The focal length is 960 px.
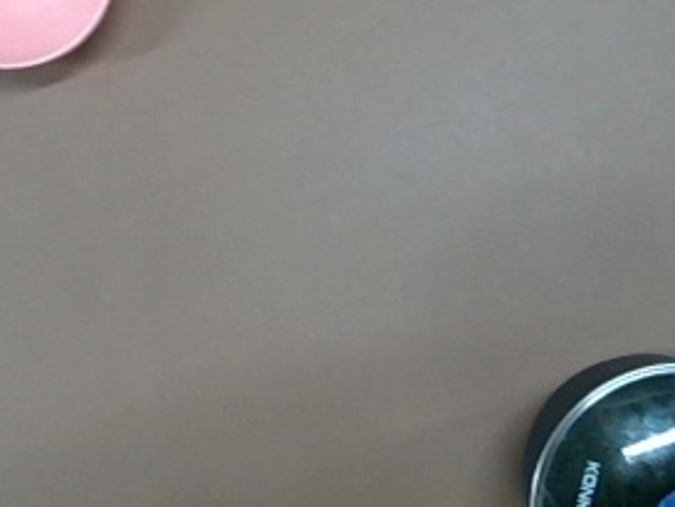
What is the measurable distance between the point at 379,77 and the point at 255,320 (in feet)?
0.59

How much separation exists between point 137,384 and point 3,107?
0.21 metres

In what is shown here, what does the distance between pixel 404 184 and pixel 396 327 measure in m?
0.10

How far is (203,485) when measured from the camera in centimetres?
64.9

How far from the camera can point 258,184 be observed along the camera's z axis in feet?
2.10

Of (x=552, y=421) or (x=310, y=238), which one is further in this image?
(x=310, y=238)

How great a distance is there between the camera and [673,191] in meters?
0.62

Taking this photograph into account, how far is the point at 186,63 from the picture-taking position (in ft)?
2.10

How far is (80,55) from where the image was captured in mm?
645

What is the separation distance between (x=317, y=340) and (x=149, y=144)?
6.82 inches

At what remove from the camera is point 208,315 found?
646 mm

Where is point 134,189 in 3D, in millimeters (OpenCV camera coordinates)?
(-138, -43, 646)

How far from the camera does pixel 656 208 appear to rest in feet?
2.05

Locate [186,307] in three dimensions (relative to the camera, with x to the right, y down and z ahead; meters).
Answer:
(-0.102, 0.037, 0.647)

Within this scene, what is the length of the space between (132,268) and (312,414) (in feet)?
0.52

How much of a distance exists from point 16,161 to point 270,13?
200 mm

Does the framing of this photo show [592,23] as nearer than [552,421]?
No

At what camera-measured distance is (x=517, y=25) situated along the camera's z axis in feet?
2.06

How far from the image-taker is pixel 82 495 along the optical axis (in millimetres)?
654

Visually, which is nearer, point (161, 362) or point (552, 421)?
point (552, 421)

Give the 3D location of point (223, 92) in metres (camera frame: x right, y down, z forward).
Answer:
(-0.076, -0.107, 0.640)
